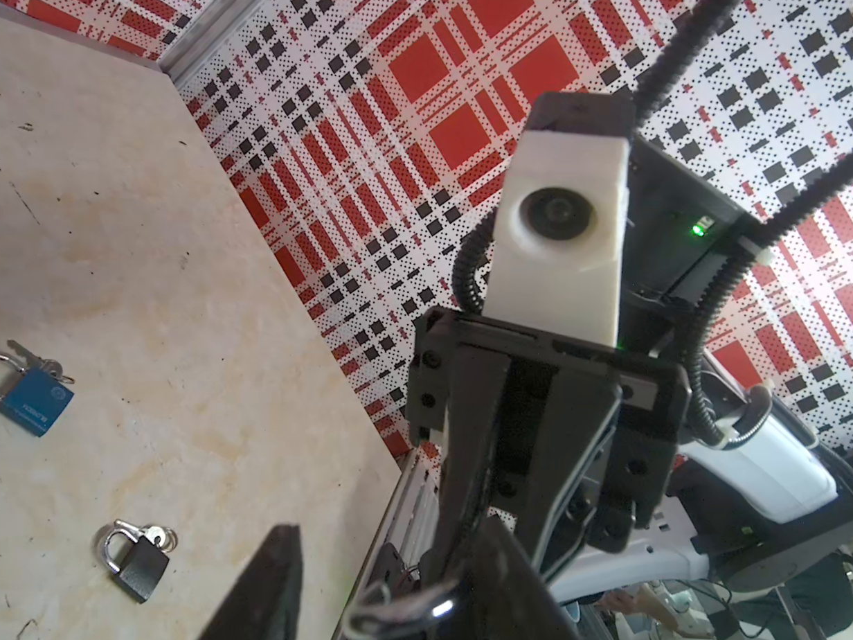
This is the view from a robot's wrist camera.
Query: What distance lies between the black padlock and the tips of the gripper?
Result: 33.2 centimeters.
